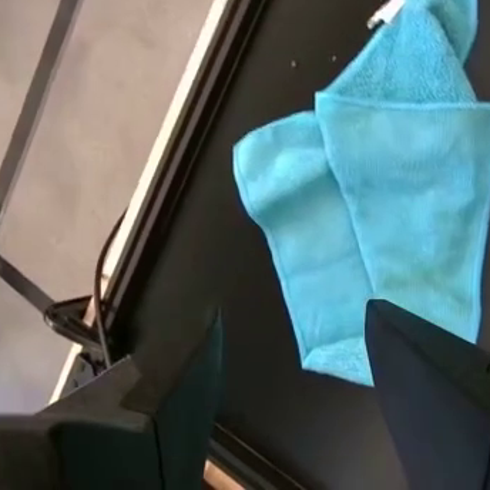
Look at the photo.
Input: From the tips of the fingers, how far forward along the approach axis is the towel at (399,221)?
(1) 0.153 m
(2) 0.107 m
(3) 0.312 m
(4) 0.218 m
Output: 4
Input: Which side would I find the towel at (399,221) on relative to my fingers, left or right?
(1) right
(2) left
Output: 1
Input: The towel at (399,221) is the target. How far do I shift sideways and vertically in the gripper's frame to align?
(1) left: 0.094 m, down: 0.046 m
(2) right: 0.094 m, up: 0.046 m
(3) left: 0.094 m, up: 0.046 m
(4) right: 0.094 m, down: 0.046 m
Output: 4
